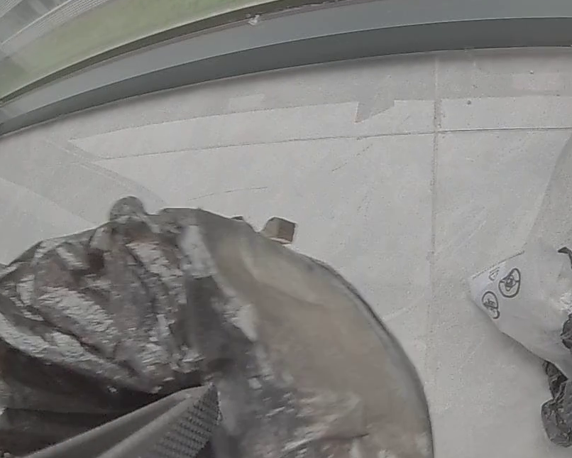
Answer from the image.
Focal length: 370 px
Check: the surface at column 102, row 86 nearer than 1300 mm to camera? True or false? true
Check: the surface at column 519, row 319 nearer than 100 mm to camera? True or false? false
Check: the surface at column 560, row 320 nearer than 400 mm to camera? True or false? true
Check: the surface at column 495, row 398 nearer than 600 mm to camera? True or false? true
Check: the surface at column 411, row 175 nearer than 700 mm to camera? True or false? true
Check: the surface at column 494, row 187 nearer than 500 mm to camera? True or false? true
